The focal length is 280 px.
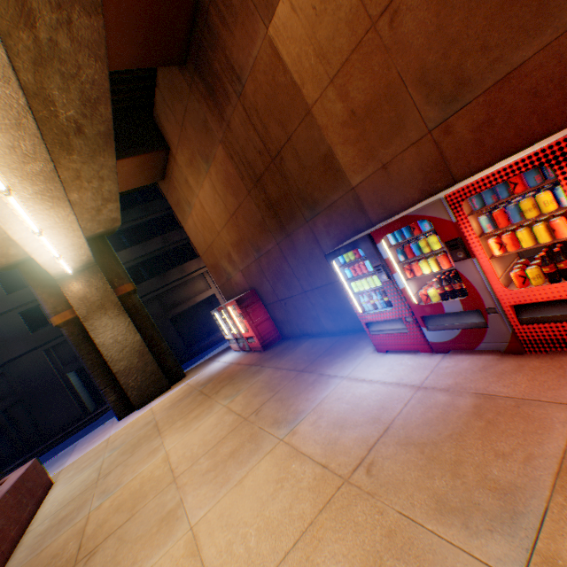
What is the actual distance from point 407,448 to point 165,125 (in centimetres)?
1077

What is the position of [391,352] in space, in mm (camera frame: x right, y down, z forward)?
(1869, 1192, 4922)

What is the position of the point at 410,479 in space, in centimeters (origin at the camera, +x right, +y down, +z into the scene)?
(114, 176, 255)

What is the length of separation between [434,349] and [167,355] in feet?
38.2

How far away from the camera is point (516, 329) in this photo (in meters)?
3.19

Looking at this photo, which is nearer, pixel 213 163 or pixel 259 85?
pixel 259 85

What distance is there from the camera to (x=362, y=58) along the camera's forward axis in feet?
12.7

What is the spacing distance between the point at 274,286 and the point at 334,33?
610 centimetres

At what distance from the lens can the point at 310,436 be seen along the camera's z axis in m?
3.91

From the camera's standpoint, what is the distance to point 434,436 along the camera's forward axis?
9.32ft

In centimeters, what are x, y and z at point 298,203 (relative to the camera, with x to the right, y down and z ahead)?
(32, -176, 621)

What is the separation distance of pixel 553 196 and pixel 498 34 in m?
1.71

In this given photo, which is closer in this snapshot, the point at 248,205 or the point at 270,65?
the point at 270,65

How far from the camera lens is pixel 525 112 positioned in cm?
294

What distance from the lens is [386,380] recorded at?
419cm

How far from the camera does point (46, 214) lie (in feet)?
23.0

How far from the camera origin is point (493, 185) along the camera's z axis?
273 cm

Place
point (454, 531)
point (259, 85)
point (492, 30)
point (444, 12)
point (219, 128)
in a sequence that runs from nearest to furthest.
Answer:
1. point (454, 531)
2. point (492, 30)
3. point (444, 12)
4. point (259, 85)
5. point (219, 128)

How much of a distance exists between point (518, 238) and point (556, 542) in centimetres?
246

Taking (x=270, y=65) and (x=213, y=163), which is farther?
(x=213, y=163)

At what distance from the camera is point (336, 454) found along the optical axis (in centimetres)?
334

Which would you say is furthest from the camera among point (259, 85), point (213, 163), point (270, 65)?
point (213, 163)

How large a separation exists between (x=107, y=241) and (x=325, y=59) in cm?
1207
